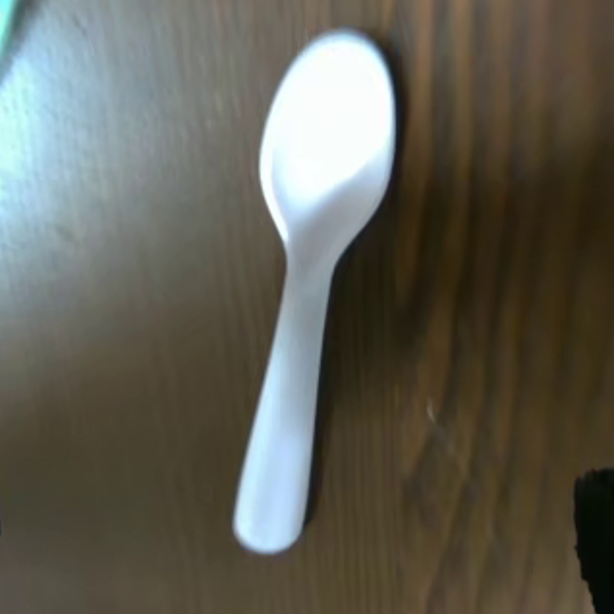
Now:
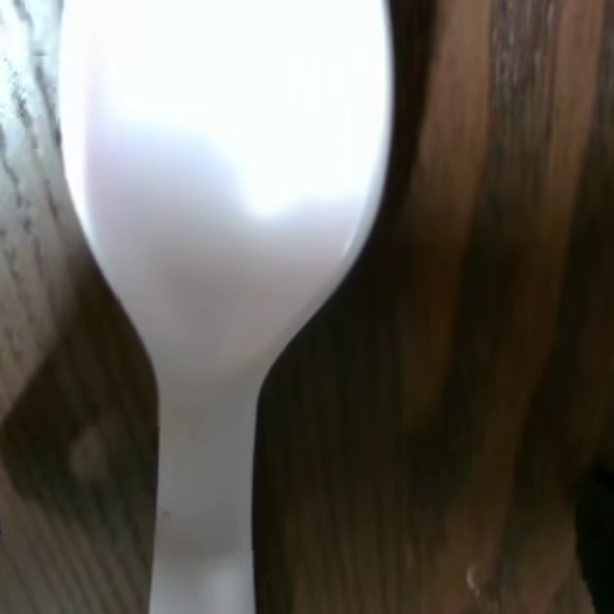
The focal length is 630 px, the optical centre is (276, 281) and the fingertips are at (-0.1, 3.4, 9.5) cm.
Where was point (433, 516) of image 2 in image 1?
[410, 366]
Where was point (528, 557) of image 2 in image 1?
[460, 393]
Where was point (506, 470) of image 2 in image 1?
[447, 333]
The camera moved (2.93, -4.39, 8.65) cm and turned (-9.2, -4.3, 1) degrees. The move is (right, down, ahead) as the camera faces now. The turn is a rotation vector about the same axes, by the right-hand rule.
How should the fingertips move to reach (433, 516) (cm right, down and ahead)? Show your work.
Same point in image 1: (410, 366)
Lens distortion: small
Without the rotation = (410, 366) rotated by (9.2, 4.3, -1) degrees = (460, 262)
Disparity in y = 262 - 516 = -254 px
Pixels from centre = 262 - 281 = -19 px
Depth = (focal length · move down - pixels from centre · move ahead) / disparity = (630 · (-4.39) - (-19) · 8.65) / (-254) = (-2765.7 - (-164.35)) / (-254) = -2601.35 / (-254) = 10.2 cm
Right of the camera = (x - centre x) · depth / focal length = (433 - 276) · 10.2 / 630 = 2.5 cm
Down from the camera = (y - centre y) · depth / focal length = (516 - 281) · 10.2 / 630 = 3.8 cm
Offset = (right, down, depth) - fingertips = (2.5, 3.8, 10.2) - (-0.1, 3.4, 9.5) = (2.6, 0.4, 0.7) cm
Between the fingers? maybe
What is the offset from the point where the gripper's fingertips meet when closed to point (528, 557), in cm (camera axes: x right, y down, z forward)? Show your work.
Same point in image 1: (460, 393)
Lens distortion: small
Without the rotation = (460, 393) rotated by (9.2, 4.3, -1) degrees = (510, 288)
Disparity in y = 288 - 557 = -269 px
Pixels from centre = 288 - 281 = 7 px
Depth = (focal length · move down - pixels from centre · move ahead) / disparity = (630 · (-4.39) - 7 · 8.65) / (-269) = (-2765.7 - 60.55) / (-269) = -2826.25 / (-269) = 10.5 cm
Right of the camera = (x - centre x) · depth / focal length = (528 - 276) · 10.5 / 630 = 4.2 cm
Down from the camera = (y - centre y) · depth / focal length = (557 - 281) · 10.5 / 630 = 4.6 cm
Offset = (right, down, depth) - fingertips = (4.2, 4.6, 10.5) - (-0.1, 3.4, 9.5) = (4.3, 1.2, 1.0) cm
Between the fingers? maybe
